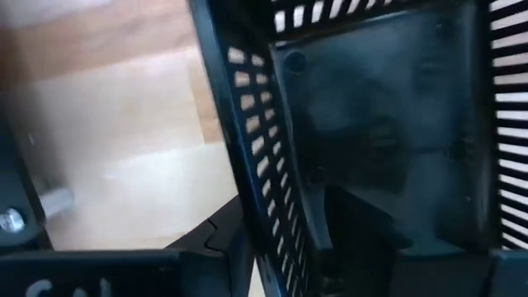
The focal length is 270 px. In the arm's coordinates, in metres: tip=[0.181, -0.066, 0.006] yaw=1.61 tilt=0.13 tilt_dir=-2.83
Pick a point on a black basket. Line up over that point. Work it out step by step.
Black basket: at (358, 82)
Spot straight below the gripper: (291, 198)
Error right in the image ≈ 0.030 m
Error up in the image ≈ 0.046 m
Image right, in the arm's axes = (cos(yaw), sin(yaw)) = (cos(1.61), sin(1.61)) = (-0.039, 0.999)
Image up, in the arm's axes = (-sin(yaw), cos(yaw)) = (-0.999, -0.039)
Move = error right × image right + error up × image up = 0.030 × (-0.039, 0.999) + 0.046 × (-0.999, -0.039) = (-0.047, 0.028) m
Target = tip + move = (0.181, -0.066) + (-0.047, 0.028) = (0.134, -0.038) m
Length of the move = √((-0.047)² + 0.028²) = 0.055 m
Already lined up (within 0.02 m)? 0.055 ≥ 0.02, so no
